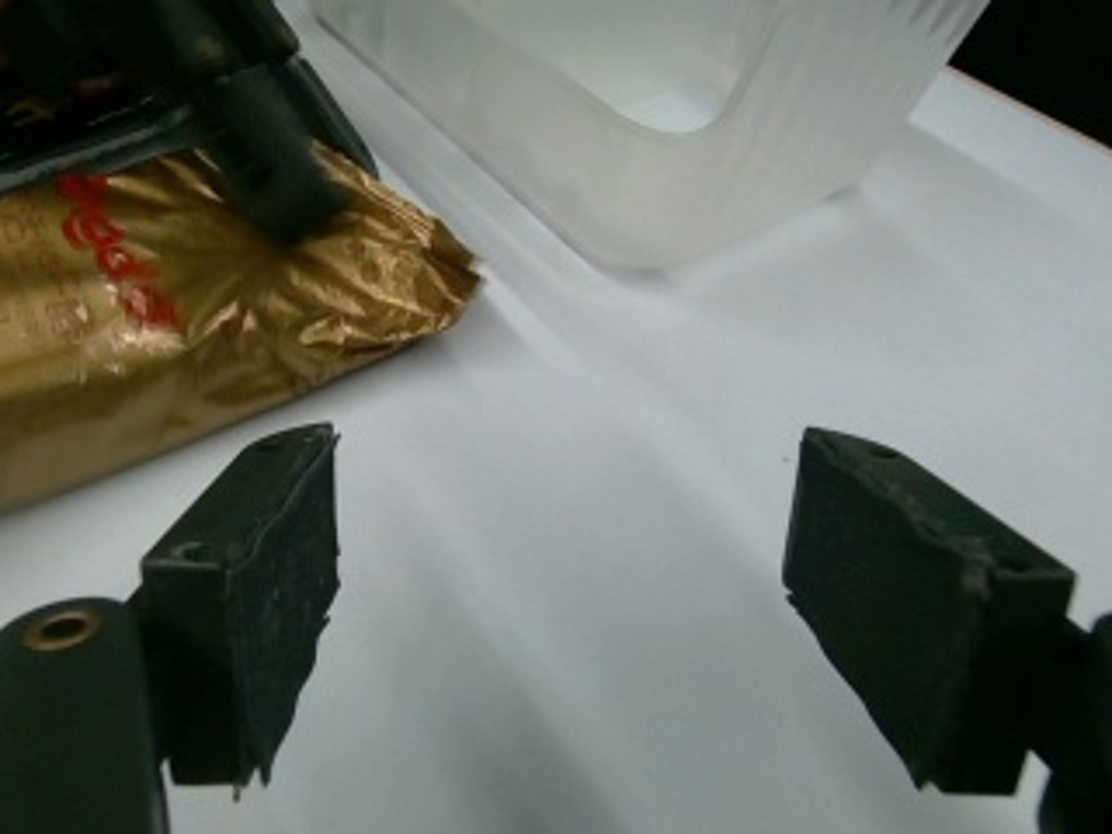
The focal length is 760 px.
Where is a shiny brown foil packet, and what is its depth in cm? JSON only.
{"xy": [12, 338], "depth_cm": 15.4}
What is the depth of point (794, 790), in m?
0.143
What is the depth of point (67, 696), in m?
0.057
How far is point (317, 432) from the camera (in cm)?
9.5
